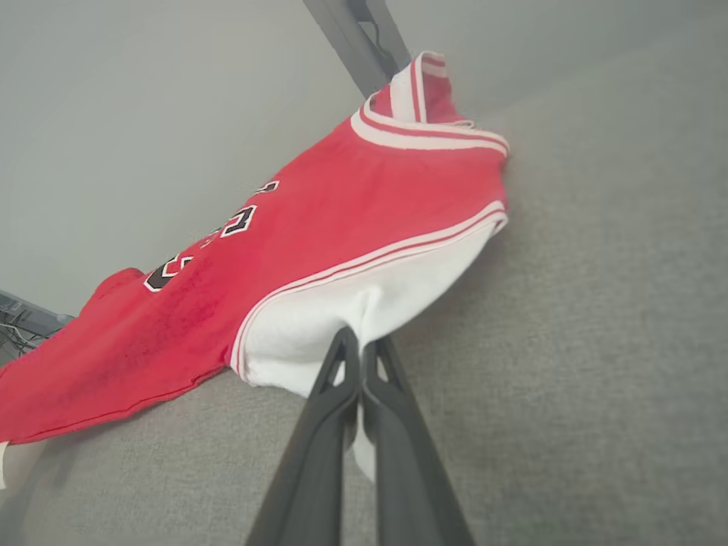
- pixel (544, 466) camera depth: 10 centimetres
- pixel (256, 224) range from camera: 22 centimetres
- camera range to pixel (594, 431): 10 centimetres
